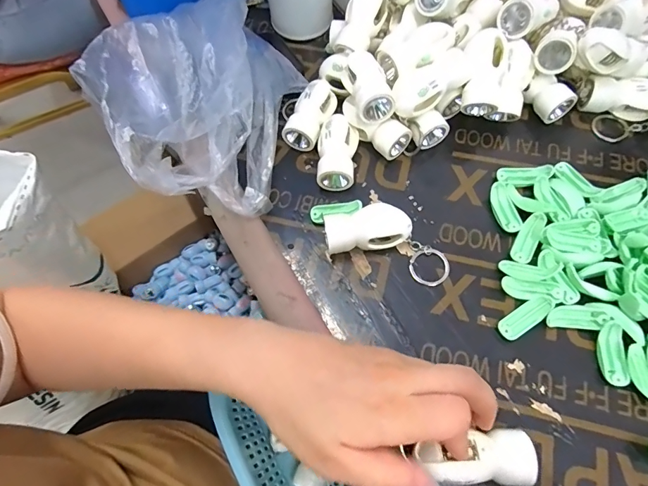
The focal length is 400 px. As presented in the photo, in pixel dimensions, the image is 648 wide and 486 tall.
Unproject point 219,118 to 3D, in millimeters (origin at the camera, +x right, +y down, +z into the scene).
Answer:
(-66, -79, 253)

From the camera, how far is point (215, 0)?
0.32m

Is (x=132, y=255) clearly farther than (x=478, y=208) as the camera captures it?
Yes

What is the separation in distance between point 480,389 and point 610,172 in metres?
0.24

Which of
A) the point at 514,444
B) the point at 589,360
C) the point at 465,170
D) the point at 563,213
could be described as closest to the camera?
the point at 514,444

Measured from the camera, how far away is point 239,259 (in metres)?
0.31

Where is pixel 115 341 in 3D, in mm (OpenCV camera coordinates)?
(-140, 66, 268)

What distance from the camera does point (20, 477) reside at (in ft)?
0.74

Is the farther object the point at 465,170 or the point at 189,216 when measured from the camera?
the point at 189,216

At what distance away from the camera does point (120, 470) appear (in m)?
0.31

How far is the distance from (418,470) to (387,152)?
234 mm

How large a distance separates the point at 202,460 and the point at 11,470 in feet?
0.47

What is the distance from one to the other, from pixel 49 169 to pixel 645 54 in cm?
131.1

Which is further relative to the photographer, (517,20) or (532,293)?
(517,20)

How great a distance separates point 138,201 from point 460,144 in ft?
2.56

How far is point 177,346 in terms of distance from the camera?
25.5cm

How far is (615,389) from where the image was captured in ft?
0.88

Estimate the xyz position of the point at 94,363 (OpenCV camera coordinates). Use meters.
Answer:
(-0.165, 0.087, 0.287)

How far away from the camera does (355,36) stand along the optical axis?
1.152 ft

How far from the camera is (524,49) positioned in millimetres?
335

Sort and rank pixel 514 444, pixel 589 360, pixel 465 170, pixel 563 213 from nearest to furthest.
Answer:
pixel 514 444, pixel 589 360, pixel 563 213, pixel 465 170

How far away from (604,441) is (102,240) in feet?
3.19

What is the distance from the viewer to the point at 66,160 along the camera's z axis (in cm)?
114.7
